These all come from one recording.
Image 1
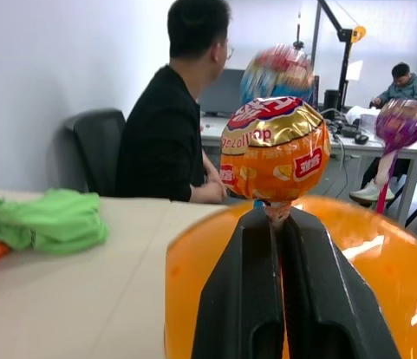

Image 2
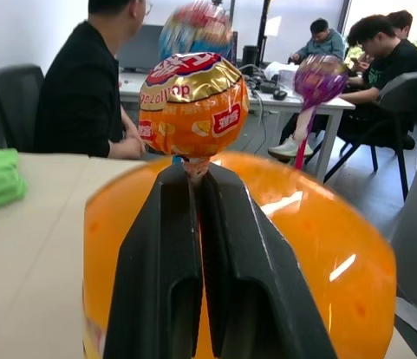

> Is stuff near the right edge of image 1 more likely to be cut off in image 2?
No
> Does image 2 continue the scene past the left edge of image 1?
No
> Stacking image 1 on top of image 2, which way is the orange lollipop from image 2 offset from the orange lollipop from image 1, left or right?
Left
